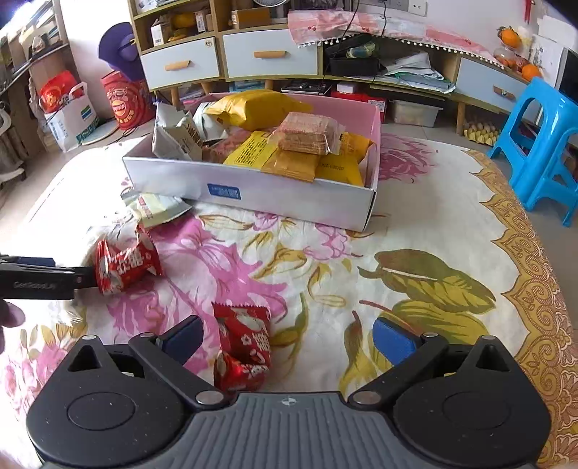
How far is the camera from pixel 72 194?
0.979 ft

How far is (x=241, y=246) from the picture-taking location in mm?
216

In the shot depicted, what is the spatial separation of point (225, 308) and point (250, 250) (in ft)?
0.245

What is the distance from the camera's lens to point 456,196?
0.246 m

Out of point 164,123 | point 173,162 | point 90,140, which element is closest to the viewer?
point 173,162

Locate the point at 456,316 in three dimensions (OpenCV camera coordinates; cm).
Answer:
(12.4, 4.6, 17.0)

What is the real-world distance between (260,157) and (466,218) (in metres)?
0.209

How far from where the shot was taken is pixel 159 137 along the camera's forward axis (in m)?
0.212

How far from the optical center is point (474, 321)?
0.165m

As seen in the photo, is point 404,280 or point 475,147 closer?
point 404,280

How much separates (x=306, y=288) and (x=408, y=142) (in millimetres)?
256

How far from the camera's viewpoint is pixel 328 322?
0.575 ft

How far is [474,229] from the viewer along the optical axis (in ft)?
0.713

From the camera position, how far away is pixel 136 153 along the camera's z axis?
0.242m

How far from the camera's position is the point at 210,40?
0.750 metres

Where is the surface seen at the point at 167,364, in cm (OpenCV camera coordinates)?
(-3.7, 3.3, 7.0)

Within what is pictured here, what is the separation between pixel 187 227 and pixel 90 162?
0.309 m

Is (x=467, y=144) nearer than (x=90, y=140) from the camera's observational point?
Yes

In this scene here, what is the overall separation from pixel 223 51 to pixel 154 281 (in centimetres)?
101.4

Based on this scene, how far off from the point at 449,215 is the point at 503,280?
0.084m

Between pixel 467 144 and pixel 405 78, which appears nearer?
pixel 405 78

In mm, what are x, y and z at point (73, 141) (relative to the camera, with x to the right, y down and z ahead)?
(-1327, -697, 1127)

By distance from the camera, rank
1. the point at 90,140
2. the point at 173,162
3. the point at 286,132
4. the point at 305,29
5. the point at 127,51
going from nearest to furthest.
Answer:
the point at 286,132 → the point at 173,162 → the point at 305,29 → the point at 127,51 → the point at 90,140
